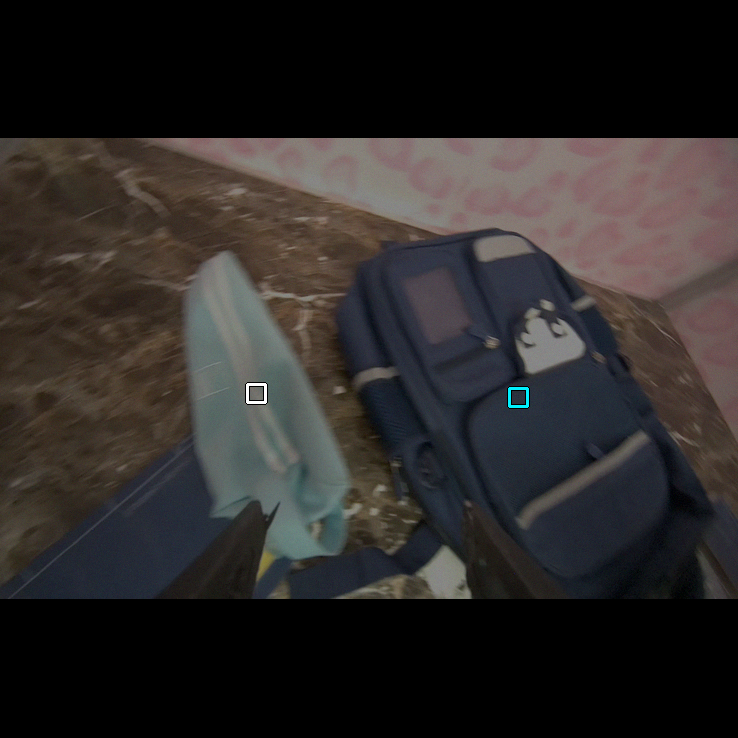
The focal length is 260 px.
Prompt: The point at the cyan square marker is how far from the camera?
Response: 28.2 cm.

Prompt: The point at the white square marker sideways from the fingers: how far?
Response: Left 8.2 cm.

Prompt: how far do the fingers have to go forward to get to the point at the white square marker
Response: 11.9 cm.

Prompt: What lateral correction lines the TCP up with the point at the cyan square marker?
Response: Right 17.7 cm.

